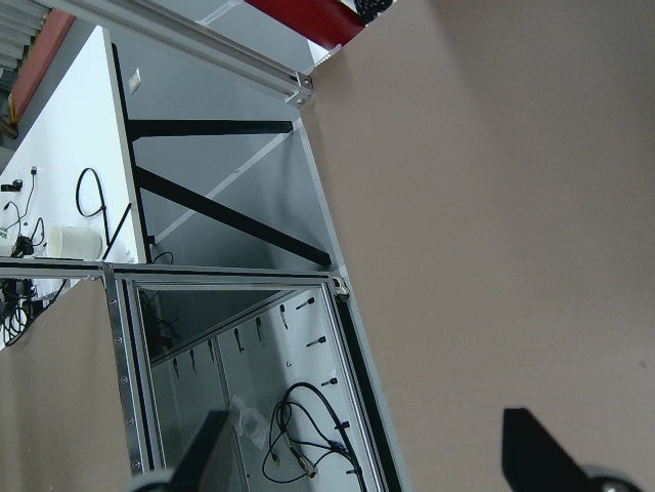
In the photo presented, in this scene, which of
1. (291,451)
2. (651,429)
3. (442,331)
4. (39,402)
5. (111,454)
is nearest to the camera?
(651,429)

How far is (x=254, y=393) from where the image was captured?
152.4cm

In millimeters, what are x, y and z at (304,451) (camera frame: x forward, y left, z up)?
(1380, 68, -587)

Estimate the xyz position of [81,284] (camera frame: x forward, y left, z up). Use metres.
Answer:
(0.959, 0.497, -0.072)

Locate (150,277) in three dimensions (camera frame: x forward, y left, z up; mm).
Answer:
(975, 362, -58)

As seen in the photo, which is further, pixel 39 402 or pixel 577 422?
pixel 39 402

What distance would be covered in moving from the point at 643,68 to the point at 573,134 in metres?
0.069

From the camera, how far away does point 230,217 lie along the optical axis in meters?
1.253

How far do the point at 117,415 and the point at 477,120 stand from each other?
30.32 inches

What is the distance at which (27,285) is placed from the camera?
1255 mm

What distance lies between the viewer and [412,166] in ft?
1.638

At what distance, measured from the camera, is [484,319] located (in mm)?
441

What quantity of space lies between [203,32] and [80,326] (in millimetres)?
712

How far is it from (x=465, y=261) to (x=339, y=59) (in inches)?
11.34

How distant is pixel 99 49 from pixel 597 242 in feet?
3.789

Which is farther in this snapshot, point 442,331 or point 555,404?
point 442,331

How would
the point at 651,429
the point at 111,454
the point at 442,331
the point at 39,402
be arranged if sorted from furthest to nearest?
1. the point at 39,402
2. the point at 111,454
3. the point at 442,331
4. the point at 651,429

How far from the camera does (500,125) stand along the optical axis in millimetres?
445

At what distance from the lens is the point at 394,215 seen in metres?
0.509

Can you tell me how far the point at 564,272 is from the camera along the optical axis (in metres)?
0.402

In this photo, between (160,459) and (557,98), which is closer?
(557,98)

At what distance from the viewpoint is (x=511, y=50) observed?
0.443m

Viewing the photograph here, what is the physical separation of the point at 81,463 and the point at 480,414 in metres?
0.818
